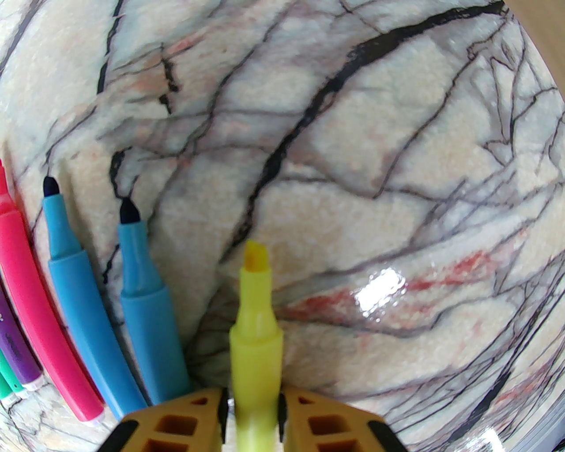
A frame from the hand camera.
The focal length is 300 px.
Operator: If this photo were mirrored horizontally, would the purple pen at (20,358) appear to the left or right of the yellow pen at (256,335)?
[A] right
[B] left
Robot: [A] right
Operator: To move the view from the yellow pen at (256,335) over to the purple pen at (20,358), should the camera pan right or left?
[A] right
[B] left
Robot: [B] left
